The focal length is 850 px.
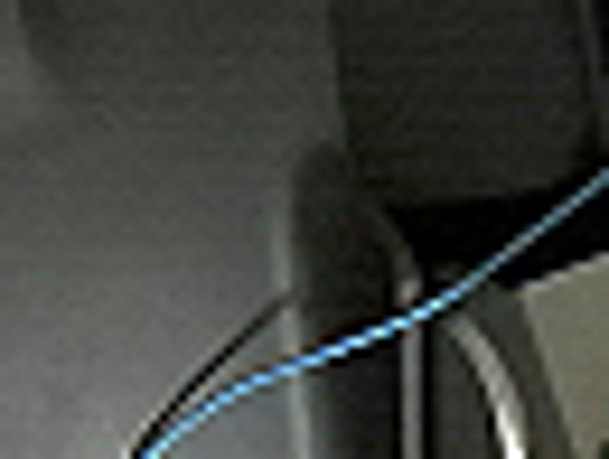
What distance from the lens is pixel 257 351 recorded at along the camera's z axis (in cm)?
37.7

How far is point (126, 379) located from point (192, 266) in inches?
2.14

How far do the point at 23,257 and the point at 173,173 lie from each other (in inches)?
2.79

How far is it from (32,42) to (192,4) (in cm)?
6.9

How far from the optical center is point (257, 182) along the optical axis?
37.2 centimetres

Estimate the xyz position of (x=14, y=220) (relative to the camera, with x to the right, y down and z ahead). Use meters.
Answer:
(-0.117, -0.004, 0.336)

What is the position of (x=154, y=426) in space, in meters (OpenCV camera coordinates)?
(-0.064, 0.083, 0.361)

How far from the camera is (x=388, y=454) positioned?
15.54 inches

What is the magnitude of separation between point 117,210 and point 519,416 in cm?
18.0

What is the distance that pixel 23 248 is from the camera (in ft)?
1.11

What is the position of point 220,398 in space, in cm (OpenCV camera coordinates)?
(-3.7, 7.2, 36.8)

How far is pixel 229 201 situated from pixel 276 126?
1.55 inches

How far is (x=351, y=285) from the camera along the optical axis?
1.273ft

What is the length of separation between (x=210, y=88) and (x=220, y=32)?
2.5cm

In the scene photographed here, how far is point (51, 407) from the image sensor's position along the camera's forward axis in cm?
34.5

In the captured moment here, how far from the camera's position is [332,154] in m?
0.39

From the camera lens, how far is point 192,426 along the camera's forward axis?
0.37 meters

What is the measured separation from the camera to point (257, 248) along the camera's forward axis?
374mm
